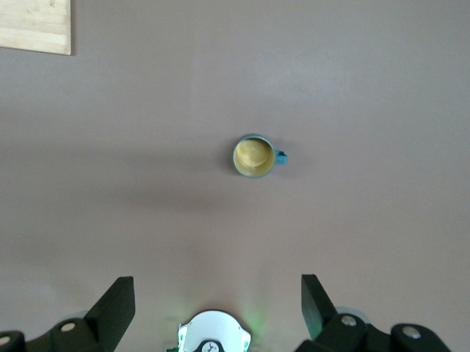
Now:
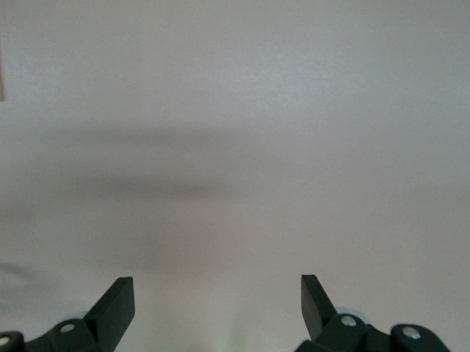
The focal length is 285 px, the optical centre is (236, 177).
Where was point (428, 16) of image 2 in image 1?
out of view
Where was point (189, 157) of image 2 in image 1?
[231, 109]
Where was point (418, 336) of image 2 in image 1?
on the gripper
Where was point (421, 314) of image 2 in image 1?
[438, 269]
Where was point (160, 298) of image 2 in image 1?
[197, 241]
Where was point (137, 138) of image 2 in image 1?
[186, 91]
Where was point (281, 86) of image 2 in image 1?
[316, 47]
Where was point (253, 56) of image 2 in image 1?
[293, 19]
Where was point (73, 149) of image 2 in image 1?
[130, 100]
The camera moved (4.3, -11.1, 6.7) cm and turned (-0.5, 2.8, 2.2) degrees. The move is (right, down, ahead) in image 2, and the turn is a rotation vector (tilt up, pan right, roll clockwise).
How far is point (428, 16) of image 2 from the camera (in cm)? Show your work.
In image 1: out of view, so can't triangulate
Depth: about 48.1 cm
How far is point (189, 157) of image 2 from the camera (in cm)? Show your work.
In image 1: (231, 109)
Lens distortion: small
Corrected for the turn = (231, 109) rotated by (0.5, -2.8, -2.2) degrees = (214, 107)
Parallax in y = 107 - 157 = -50 px
Pixels from centre = 107 - 177 = -70 px
Depth = (focal length * move down - pixels from centre * move ahead) / parallax = (285 * (-11.1) - (-70) * 6.7) / (-50) = (-3163.5 - (-469)) / (-50) = -2694.5 / (-50) = 53.9 cm
